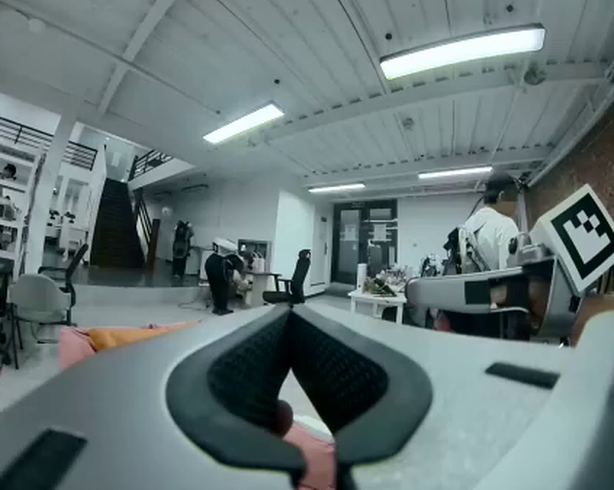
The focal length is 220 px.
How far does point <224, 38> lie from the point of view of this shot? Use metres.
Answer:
1.22
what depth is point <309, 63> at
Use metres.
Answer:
1.55
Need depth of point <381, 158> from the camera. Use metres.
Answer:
3.53
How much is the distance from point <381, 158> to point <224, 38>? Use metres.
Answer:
3.06
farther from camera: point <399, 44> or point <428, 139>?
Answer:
point <428, 139>
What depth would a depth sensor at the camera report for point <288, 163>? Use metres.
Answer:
3.95
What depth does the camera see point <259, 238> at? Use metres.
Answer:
4.29
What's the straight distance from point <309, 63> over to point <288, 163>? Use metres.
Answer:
2.44
